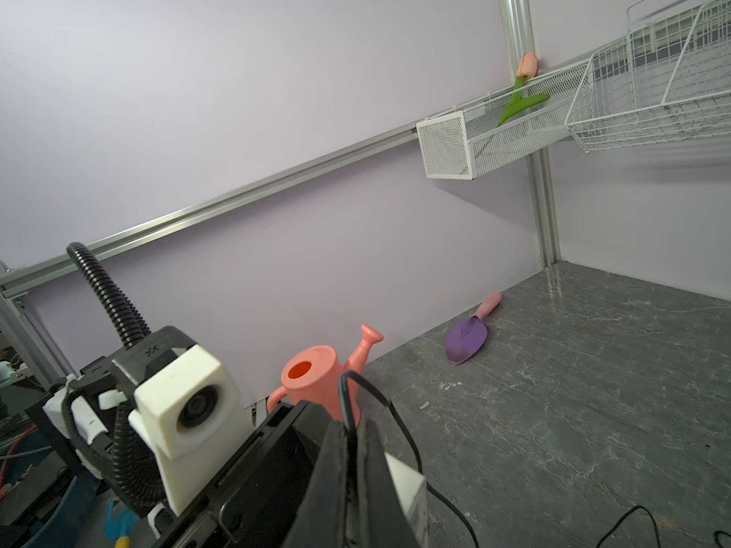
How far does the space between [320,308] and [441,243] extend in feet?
0.979

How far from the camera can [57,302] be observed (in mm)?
486

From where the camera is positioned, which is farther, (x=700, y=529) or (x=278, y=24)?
(x=278, y=24)

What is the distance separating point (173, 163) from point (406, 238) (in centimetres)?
45.6

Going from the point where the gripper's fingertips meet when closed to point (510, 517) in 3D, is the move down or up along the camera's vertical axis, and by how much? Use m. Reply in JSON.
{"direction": "down", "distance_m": 0.194}

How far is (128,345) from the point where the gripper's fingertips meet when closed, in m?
0.148

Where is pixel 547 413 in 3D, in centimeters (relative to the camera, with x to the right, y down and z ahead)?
(24.2, 17.4, 43.3)

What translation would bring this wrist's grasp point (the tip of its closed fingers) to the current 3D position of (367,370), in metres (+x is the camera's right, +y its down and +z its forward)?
(0.008, 0.136, 0.537)

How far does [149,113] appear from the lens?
18.40 inches

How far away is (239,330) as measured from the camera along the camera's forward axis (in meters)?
0.592

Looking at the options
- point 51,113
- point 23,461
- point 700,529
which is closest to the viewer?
point 700,529

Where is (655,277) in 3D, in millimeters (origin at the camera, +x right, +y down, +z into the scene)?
(538, 6, 603)

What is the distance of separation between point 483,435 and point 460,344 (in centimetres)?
17.4

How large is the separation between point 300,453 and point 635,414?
42.5 centimetres

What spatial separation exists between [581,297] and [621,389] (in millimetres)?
227

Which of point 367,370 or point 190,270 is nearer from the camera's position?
point 190,270

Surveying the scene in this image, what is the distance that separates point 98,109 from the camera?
445mm

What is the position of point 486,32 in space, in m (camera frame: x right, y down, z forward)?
(0.244, -0.461, 0.624)

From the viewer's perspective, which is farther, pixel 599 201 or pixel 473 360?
pixel 599 201

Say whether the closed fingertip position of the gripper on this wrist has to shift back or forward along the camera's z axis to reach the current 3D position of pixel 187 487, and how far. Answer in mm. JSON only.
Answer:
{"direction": "forward", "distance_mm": 57}

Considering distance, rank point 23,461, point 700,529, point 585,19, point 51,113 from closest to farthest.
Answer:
1. point 700,529
2. point 51,113
3. point 585,19
4. point 23,461

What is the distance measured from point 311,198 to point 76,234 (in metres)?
0.389

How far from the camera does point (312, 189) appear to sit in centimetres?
57.9

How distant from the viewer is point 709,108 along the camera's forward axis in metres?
0.343

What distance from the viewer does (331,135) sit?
56.8 centimetres

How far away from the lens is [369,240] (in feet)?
2.100

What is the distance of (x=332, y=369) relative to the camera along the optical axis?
1.569 ft
